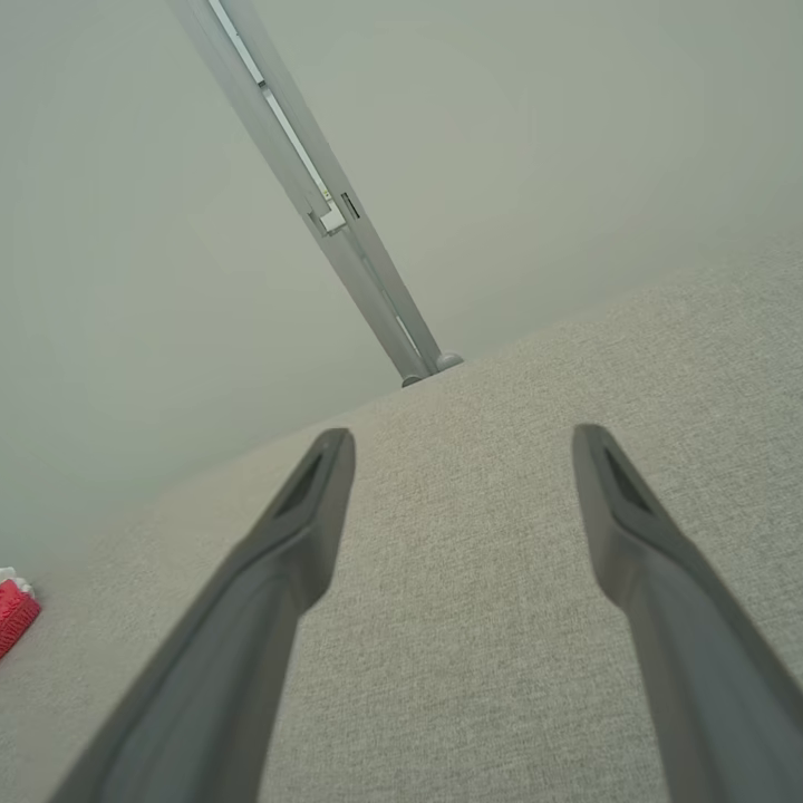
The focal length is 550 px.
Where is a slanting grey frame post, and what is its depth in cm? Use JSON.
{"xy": [253, 76], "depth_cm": 62.7}
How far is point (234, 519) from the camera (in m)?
0.426
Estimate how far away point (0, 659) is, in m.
0.424
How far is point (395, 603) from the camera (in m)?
0.277
